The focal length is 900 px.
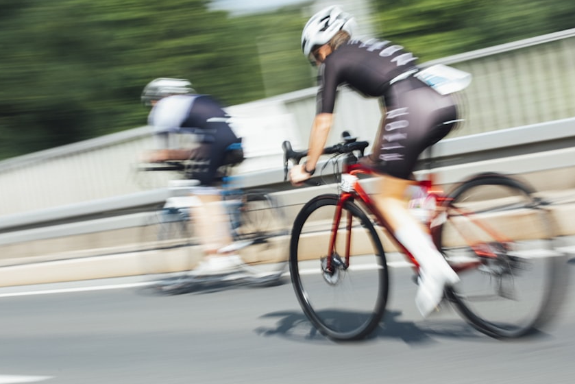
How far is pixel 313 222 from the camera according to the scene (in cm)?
539

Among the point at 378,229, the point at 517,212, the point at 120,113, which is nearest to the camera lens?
the point at 517,212

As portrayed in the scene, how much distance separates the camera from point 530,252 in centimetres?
447

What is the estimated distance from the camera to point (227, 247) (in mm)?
7701

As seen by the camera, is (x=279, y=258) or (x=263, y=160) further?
(x=263, y=160)

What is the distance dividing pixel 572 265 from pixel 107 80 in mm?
25706

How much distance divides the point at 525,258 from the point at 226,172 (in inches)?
152

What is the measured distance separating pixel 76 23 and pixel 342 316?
26.9 m

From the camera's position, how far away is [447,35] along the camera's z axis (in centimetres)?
4532

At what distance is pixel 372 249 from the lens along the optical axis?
5.04 meters

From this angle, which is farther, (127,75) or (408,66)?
(127,75)

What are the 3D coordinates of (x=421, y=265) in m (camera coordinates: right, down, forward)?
(0.70, 0.38, 4.68)

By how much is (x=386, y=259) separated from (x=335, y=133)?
18.7 feet

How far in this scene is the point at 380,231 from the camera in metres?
7.58

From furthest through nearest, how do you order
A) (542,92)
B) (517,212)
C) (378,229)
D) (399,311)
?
1. (542,92)
2. (378,229)
3. (399,311)
4. (517,212)

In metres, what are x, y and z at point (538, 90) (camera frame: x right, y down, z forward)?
(2.51, -1.01, 9.00)

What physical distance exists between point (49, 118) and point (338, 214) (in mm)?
26012

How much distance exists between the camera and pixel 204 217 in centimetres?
777

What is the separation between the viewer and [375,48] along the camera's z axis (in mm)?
4818

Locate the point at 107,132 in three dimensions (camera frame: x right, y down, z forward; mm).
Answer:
(-6024, -2013, 30404)

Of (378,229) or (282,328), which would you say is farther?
(378,229)

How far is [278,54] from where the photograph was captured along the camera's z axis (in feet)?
100

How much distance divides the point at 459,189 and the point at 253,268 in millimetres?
3330
